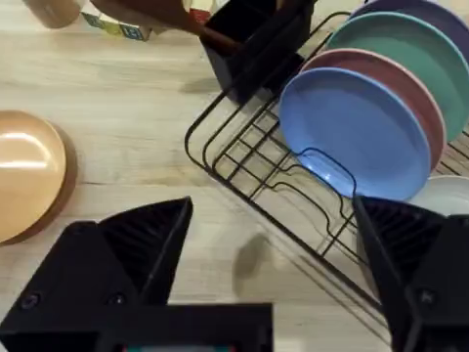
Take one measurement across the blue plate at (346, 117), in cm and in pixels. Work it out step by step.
Physical size: about 17.2 cm
Opposite edges: (289, 84), (422, 185)
Apparent size = sqrt((422 - 289)^2 + (185 - 84)^2) = 167 px
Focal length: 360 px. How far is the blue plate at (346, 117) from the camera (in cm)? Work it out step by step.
Depth = focal length * physical size / apparent size = 360 * 17.2 / 167 = 37.1 cm
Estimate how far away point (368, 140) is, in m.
0.385
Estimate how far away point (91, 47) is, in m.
0.526
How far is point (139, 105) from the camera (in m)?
0.497
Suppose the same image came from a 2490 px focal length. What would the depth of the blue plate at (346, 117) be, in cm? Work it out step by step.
Depth = focal length * physical size / apparent size = 2490 * 17.2 / 167 = 256.5 cm
